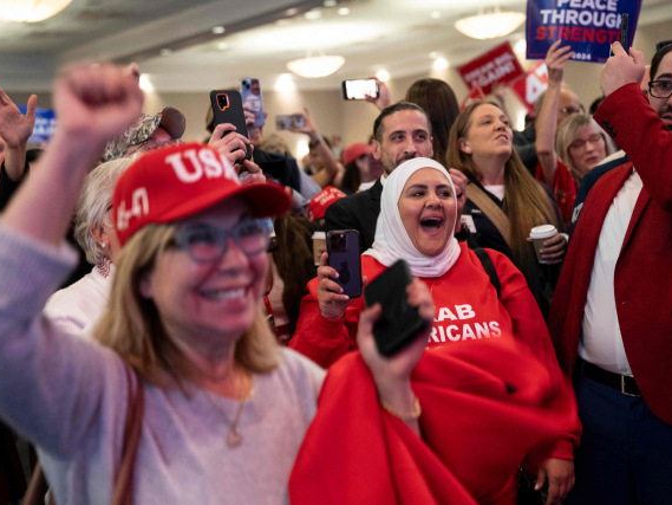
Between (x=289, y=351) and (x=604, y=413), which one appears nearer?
(x=289, y=351)

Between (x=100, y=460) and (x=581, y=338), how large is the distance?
5.95ft

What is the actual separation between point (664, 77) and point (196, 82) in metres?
12.8

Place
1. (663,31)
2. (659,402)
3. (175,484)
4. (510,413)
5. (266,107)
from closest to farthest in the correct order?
1. (175,484)
2. (510,413)
3. (659,402)
4. (663,31)
5. (266,107)

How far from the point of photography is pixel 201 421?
105cm

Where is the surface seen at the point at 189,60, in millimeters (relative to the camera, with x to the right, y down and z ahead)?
(-2992, -3907, 12625)

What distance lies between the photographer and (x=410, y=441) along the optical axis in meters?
1.16

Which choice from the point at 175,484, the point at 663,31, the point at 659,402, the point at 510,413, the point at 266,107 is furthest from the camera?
the point at 266,107

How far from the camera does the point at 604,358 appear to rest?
7.08 feet

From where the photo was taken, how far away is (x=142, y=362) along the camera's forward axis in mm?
1051

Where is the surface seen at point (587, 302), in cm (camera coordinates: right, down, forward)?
(91, 18, 226)

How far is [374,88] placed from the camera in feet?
12.2

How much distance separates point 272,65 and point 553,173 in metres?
10.9

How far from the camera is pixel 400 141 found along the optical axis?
2923 millimetres

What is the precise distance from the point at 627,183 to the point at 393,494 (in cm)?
166

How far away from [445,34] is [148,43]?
5386 mm

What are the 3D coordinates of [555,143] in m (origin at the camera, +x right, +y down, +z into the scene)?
(1.57, -0.77, 4.43)

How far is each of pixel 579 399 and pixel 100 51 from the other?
34.4 ft

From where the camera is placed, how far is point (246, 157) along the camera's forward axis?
2.03m

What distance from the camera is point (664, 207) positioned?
1961 millimetres

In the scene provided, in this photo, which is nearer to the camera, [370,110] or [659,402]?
[659,402]

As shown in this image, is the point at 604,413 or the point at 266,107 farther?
the point at 266,107

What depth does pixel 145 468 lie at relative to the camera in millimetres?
1001
